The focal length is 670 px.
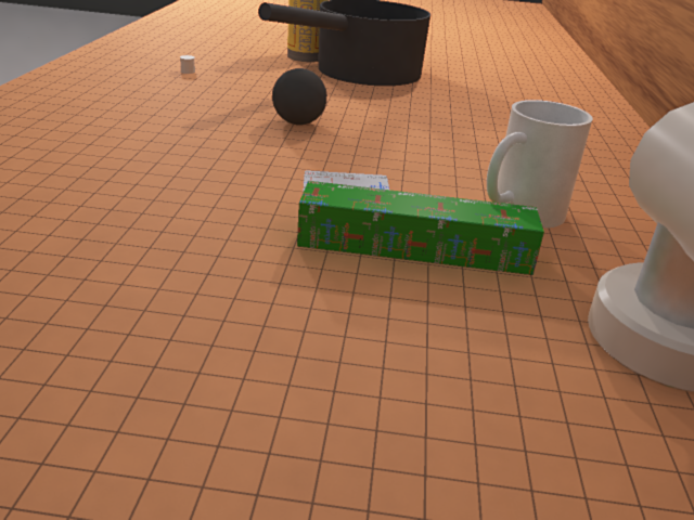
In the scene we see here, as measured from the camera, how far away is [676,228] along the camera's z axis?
0.403 metres

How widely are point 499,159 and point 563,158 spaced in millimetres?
60

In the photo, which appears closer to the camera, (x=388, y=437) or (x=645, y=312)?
(x=388, y=437)

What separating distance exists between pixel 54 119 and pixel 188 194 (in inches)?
10.12

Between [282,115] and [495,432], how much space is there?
1.698ft

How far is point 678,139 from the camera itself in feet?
1.358

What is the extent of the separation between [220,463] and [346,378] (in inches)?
3.88

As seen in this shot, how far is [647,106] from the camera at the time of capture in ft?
3.065

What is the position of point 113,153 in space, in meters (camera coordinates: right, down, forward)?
(-0.244, -0.112, 0.696)

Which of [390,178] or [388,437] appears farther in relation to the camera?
[390,178]

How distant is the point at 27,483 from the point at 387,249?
31.2cm

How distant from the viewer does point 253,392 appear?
0.397 m

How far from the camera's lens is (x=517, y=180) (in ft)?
1.987

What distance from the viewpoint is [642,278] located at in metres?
0.454

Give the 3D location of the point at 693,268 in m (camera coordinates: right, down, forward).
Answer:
(0.215, 0.005, 0.413)

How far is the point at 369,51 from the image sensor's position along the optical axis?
966mm

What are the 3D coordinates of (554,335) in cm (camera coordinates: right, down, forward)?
(14.7, 5.4, 47.2)

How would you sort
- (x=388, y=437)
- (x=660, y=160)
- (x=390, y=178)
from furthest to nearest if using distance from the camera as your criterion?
(x=390, y=178) → (x=660, y=160) → (x=388, y=437)

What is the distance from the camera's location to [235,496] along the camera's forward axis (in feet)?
1.087

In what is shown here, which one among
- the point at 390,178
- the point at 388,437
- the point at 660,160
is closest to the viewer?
the point at 388,437

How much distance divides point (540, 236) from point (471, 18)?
3.804ft

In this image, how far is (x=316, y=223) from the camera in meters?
0.541

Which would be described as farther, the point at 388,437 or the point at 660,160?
the point at 660,160
